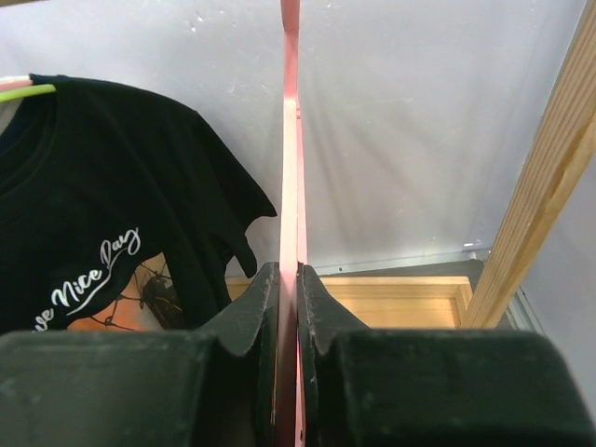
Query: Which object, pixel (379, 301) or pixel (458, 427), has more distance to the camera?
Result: pixel (379, 301)
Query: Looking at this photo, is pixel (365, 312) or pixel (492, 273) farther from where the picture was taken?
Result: pixel (365, 312)
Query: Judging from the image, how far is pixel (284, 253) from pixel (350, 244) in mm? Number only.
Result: 575
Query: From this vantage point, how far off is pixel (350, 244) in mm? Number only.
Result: 698
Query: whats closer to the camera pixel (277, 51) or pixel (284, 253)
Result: pixel (284, 253)
